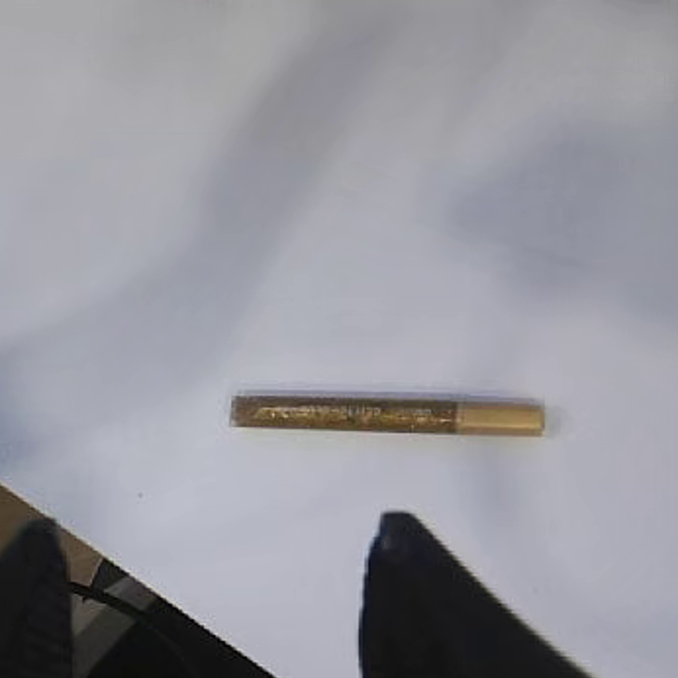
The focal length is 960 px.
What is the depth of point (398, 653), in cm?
10.1
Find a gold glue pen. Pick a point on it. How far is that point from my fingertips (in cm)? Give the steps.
Where the fingertips would meet: pixel (209, 541), depth: about 12.1 cm
Gold glue pen: pixel (283, 412), depth: about 41.4 cm
Forward = object depth - fingertip depth = 41.4 - 12.1 = 29.3 cm
Right of the fingertips: about 2.9 cm
Down from the fingertips: about 0.6 cm
Distance = sqrt(forward^2 + right^2 + down^2) = sqrt(29.3^2 + 2.9^2 + 0.6^2) = 29.4 cm
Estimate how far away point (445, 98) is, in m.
0.413
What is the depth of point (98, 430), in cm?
45.8
